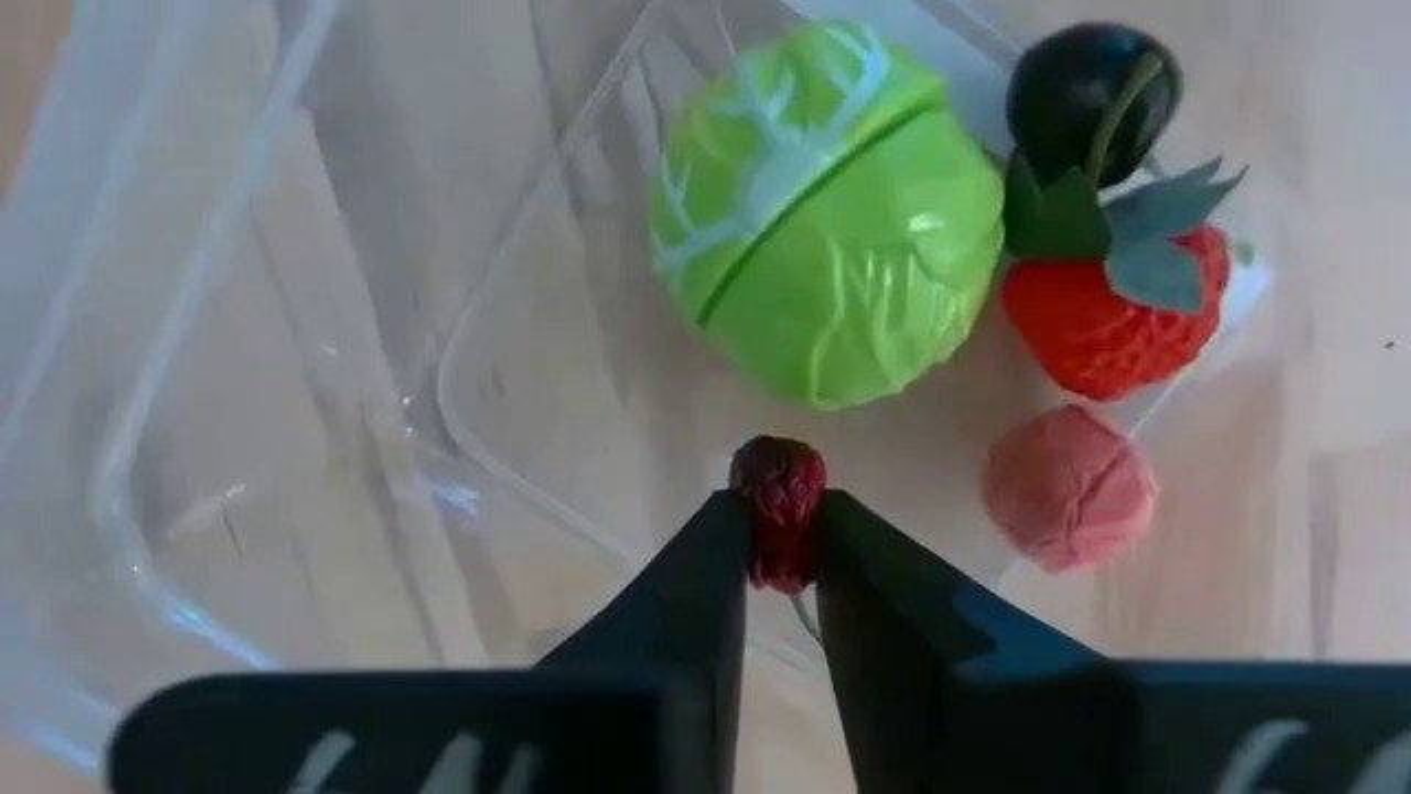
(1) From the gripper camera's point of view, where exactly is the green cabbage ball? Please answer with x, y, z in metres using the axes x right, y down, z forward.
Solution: (0.015, -0.024, 0.091)
